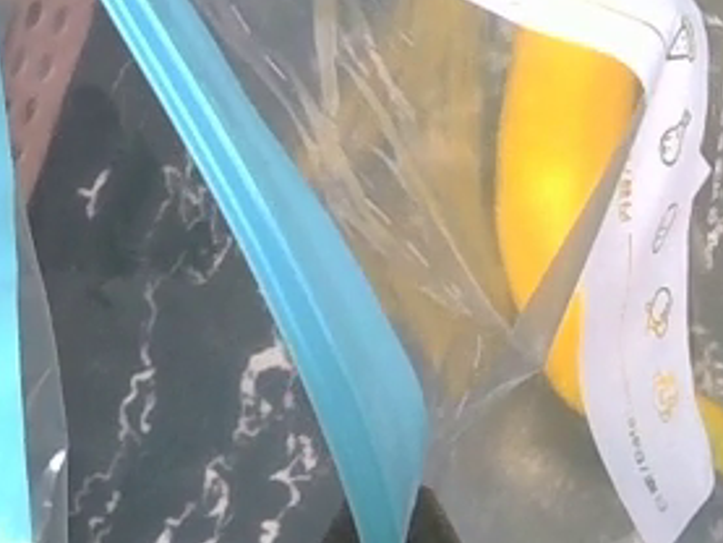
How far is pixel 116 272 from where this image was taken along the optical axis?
382 millimetres

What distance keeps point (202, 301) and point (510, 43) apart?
17.3 centimetres

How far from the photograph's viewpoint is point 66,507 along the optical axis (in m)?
0.393

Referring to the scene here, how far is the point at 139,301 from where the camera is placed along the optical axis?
38.1 cm

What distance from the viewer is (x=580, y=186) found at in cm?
22.7

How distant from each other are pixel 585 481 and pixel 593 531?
1.2 centimetres

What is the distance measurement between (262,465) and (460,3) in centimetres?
19.0

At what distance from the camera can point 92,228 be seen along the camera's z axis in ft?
1.258

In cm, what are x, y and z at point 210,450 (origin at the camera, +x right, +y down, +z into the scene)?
(-5.0, 6.0, 37.7)

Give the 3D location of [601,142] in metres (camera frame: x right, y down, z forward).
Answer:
(0.048, -0.025, 0.228)

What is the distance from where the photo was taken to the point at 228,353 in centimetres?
37.3

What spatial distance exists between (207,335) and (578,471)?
0.172 meters

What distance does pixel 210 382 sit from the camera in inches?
14.79

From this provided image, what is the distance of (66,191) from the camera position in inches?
15.16
